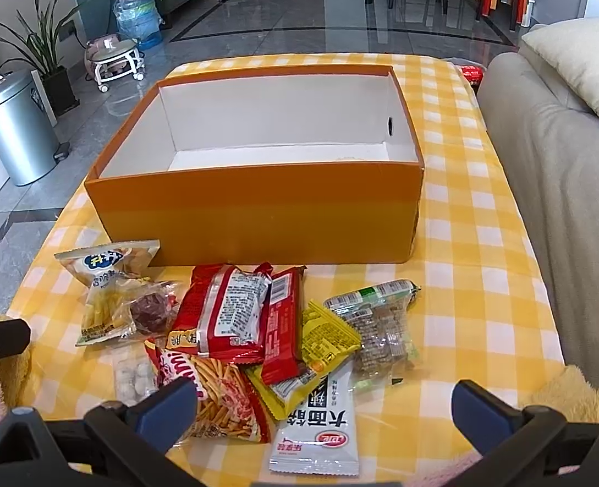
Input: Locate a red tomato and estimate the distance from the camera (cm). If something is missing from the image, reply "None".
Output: None
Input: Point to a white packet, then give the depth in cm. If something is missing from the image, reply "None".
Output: (x=319, y=437), 26.8 centimeters
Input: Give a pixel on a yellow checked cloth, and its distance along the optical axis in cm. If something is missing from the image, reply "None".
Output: (x=476, y=267), 37.3 centimeters
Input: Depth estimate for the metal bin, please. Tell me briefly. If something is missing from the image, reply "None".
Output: I'd say 118.1 centimeters.
